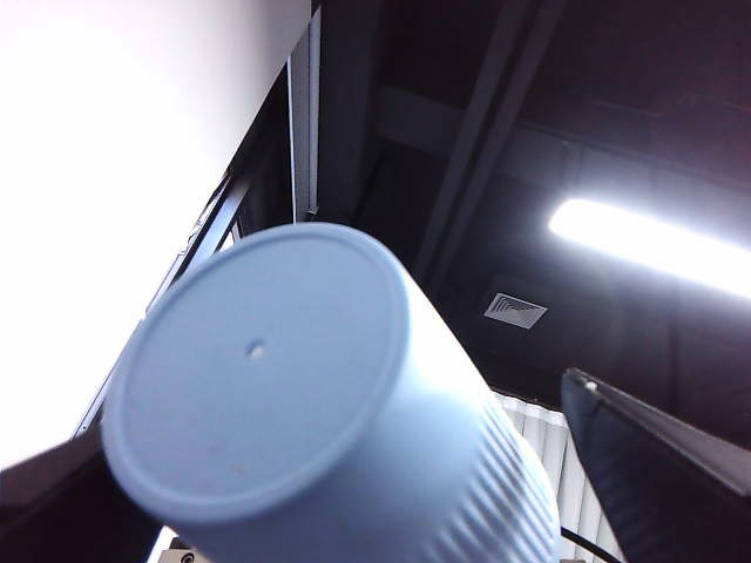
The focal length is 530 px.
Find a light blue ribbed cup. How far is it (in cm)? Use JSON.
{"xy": [292, 399], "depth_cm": 7.6}
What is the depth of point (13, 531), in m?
0.064
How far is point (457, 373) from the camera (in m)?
0.087
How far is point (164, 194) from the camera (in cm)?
131.7
